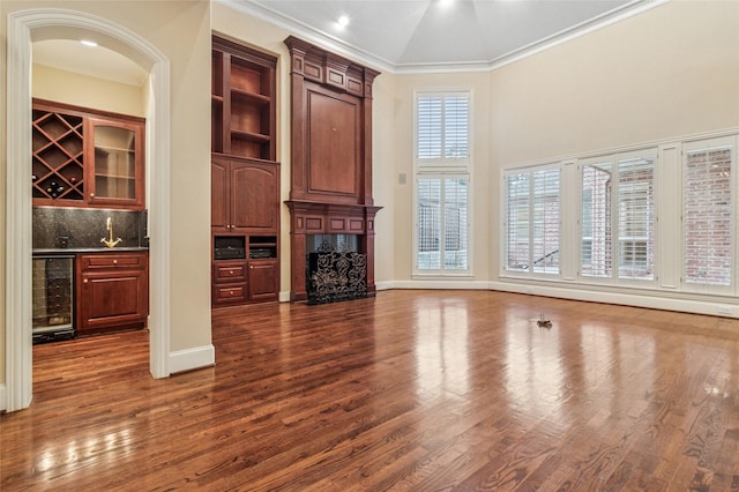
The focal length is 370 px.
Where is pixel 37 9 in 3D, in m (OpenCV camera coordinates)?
(-1.95, -1.39, 2.15)

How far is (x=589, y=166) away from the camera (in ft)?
19.2

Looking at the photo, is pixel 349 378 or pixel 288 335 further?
pixel 288 335

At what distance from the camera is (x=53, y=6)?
2.21m

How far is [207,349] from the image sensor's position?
9.19 ft

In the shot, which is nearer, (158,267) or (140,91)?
(158,267)

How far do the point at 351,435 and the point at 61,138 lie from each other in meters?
4.57

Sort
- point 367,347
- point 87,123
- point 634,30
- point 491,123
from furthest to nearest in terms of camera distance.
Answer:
point 491,123 > point 634,30 > point 87,123 > point 367,347

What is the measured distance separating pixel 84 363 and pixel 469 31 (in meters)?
7.25

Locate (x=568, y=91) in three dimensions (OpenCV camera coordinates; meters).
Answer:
(3.31, -2.56, 6.09)

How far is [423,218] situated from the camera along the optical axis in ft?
23.9

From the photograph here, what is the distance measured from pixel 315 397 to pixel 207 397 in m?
0.67

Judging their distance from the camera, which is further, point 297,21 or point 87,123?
point 297,21

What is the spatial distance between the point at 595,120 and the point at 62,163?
7.33 meters

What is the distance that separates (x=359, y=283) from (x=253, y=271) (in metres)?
1.79

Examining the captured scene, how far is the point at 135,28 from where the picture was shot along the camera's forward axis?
2465 mm

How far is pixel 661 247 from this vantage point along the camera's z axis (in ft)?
16.8

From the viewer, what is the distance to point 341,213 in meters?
6.19

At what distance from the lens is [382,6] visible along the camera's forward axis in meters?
5.89

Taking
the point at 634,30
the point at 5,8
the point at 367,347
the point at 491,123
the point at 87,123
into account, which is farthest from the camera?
the point at 491,123

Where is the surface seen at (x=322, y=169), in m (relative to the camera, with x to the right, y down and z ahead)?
(-0.78, -1.29, 6.13)

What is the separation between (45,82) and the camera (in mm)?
4180

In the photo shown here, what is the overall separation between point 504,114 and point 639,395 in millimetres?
5862
